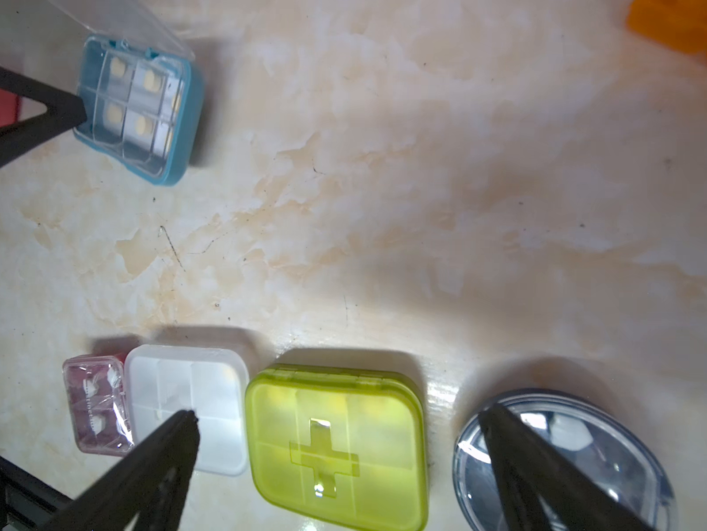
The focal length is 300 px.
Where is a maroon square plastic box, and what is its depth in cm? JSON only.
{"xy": [95, 409], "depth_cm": 22.3}
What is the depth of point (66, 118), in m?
0.198
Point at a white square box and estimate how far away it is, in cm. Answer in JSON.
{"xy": [183, 382], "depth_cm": 18.5}
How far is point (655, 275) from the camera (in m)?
0.121
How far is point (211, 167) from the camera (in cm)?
19.4
